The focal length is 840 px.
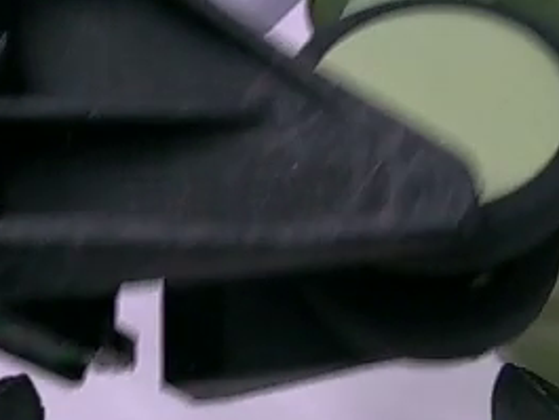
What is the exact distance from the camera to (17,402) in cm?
13.7

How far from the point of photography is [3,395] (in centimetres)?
13.2

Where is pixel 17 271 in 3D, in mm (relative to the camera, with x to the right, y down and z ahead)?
(-42, 10, 133)

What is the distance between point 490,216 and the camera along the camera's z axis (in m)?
0.131

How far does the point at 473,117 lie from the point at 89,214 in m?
0.066

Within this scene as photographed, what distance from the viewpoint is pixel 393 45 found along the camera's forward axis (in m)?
0.156

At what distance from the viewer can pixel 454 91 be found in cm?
14.6

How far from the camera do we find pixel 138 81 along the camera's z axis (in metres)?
0.143

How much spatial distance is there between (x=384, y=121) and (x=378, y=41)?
0.032 m

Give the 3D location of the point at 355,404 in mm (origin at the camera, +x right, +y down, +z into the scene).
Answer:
(37, 93, 394)

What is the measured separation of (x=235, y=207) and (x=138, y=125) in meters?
0.023

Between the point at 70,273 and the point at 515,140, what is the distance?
0.075m

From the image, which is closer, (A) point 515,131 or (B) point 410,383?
(A) point 515,131

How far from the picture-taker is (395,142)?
12.9 centimetres

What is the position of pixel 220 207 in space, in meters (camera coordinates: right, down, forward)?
(-0.009, 0.000, 0.129)

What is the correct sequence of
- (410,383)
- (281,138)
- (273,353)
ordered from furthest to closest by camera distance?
(410,383), (273,353), (281,138)

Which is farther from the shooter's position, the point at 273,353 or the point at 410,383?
the point at 410,383

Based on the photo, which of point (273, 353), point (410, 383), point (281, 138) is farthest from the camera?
point (410, 383)

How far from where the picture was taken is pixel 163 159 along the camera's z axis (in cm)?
13.5

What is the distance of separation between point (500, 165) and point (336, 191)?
0.029 m

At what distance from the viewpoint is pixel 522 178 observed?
0.133m

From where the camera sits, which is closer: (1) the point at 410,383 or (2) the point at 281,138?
(2) the point at 281,138

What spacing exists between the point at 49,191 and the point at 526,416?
8.4 centimetres
